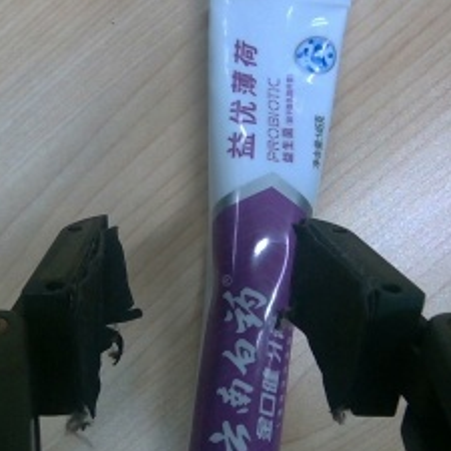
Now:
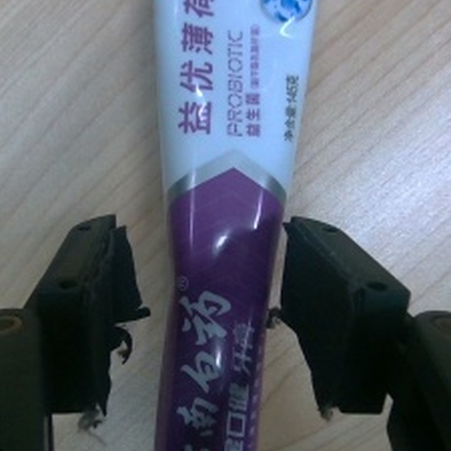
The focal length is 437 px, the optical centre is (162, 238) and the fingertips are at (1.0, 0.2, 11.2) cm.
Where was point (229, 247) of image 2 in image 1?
[266, 251]
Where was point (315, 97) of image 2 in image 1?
[335, 134]
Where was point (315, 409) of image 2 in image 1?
[327, 411]
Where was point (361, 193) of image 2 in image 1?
[372, 215]
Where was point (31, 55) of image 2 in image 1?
[98, 88]
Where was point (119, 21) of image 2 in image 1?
[175, 65]
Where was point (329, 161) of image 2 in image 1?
[346, 187]
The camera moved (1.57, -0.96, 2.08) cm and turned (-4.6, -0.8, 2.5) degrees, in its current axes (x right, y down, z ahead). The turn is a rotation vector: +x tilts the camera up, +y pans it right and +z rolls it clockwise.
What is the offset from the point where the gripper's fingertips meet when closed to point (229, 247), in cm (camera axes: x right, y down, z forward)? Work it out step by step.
Same point in image 1: (266, 251)
Lens distortion: small
Corrected for the turn = (266, 251) rotated by (4.6, 0.8, -2.5) degrees = (272, 211)
Shift in x = 272 - 229 = 43 px
Pixels from centre = 272 - 162 = 110 px
Depth = (focal length × move right - pixels from centre × move ahead) / shift = (437 × 1.57 - 110 × 2.08) / 43 = (686.09 - 228.8) / 43 = 457.29 / 43 = 10.6 cm
Right of the camera = (x - centre x) × depth / focal length = (229 - 162) × 10.6 / 437 = 1.6 cm
Down from the camera = (y - centre y) × depth / focal length = (247 - 238) × 10.6 / 437 = 0.2 cm
From the fingertips = (right, down, depth) - fingertips = (1.6, 0.2, 10.6) - (1.0, 0.2, 11.2) = (0.6, 0.0, -0.6) cm
Is that point where the fingertips would close? yes
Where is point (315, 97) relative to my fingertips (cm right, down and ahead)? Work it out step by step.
Same point in image 1: (335, 134)
Lens distortion: small
Corrected for the turn = (335, 134) rotated by (4.6, 0.8, -2.5) degrees = (341, 88)
Shift in x = 341 - 315 = 26 px
Pixels from centre = 341 - 162 = 179 px
Depth = (focal length × move right - pixels from centre × move ahead) / shift = (437 × 1.57 - 179 × 2.08) / 26 = (686.09 - 372.32) / 26 = 313.77 / 26 = 12.1 cm
Right of the camera = (x - centre x) × depth / focal length = (315 - 162) × 12.1 / 437 = 4.2 cm
Down from the camera = (y - centre y) × depth / focal length = (97 - 238) × 12.1 / 437 = -3.9 cm
From the fingertips = (right, down, depth) - fingertips = (4.2, -3.9, 12.1) - (1.0, 0.2, 11.2) = (3.2, -4.1, 0.9) cm
Is that point where the fingertips would close? no
